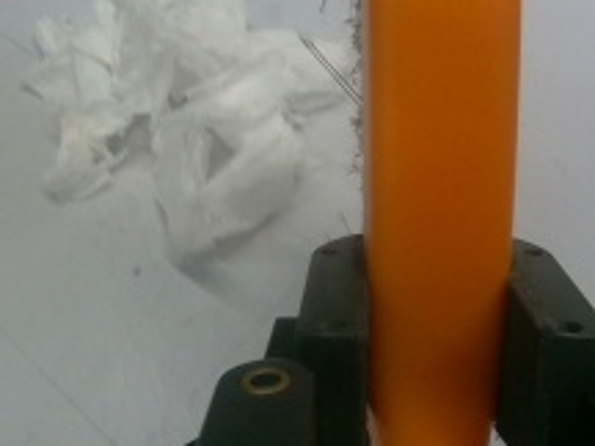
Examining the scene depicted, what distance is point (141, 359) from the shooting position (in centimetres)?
20.1

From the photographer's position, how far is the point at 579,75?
24.8 centimetres

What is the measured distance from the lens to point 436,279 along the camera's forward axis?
0.281 feet

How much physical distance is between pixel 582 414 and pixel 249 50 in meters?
0.243

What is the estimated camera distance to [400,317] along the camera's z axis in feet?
0.286

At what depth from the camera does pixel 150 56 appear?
0.281 meters

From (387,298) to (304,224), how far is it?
136 mm

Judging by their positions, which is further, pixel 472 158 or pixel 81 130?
pixel 81 130

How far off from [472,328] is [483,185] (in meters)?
0.021

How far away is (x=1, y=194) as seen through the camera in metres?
0.255

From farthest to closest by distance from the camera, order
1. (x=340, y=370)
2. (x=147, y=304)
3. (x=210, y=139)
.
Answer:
1. (x=210, y=139)
2. (x=147, y=304)
3. (x=340, y=370)

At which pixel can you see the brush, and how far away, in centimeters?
(442, 141), 8.3 centimeters

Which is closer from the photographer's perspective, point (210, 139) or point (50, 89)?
point (210, 139)

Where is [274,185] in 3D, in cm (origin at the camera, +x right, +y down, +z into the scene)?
(-0.8, -1.4, 23.5)

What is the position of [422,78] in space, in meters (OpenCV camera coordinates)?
(0.017, -0.020, 0.082)

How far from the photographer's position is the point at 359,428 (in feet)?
0.251

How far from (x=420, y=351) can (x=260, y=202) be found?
15.1 cm

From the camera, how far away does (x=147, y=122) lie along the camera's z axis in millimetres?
257
